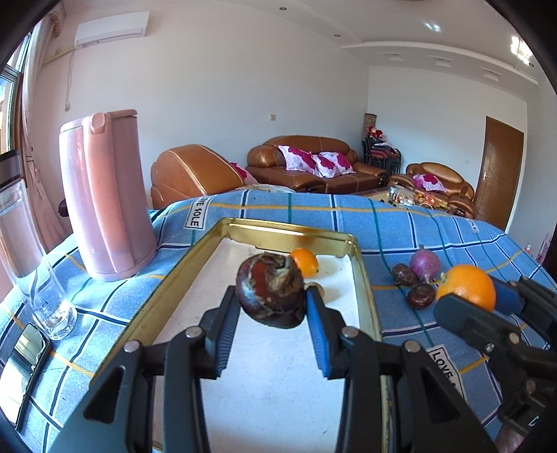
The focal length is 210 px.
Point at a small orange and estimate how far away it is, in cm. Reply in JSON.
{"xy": [305, 261], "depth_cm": 25.5}
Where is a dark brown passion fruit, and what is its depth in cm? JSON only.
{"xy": [269, 289], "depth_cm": 10.1}
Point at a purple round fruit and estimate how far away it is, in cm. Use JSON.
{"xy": [424, 260], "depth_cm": 24.8}
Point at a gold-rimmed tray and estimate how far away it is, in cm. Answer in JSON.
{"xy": [363, 279], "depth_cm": 21.1}
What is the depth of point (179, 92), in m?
1.715
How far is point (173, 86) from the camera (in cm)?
164.6
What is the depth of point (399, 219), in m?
0.339
